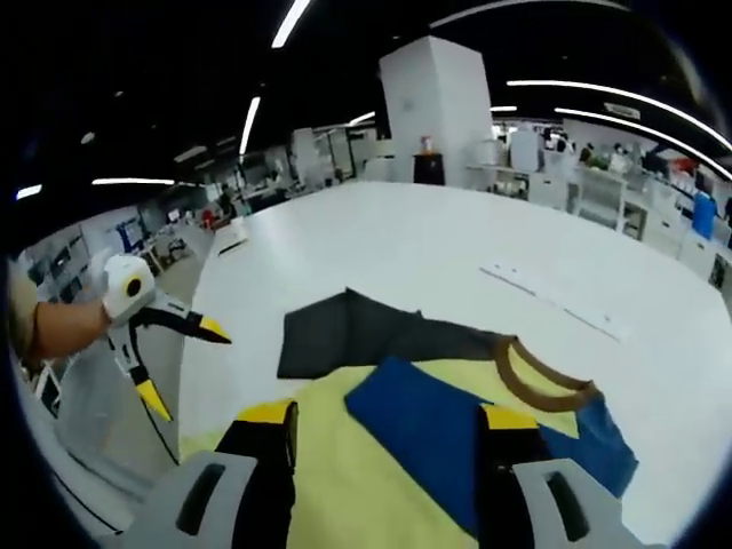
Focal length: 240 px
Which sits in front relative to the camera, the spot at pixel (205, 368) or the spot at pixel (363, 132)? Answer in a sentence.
Between the spot at pixel (205, 368) and the spot at pixel (363, 132), the lens is nearest to the spot at pixel (205, 368).

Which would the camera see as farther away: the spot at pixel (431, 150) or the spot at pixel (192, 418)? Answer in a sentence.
Given the spot at pixel (431, 150) and the spot at pixel (192, 418), the farther one from the lens is the spot at pixel (431, 150).

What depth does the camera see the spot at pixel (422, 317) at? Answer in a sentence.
The range from the camera to the spot at pixel (422, 317) is 1.1ft.

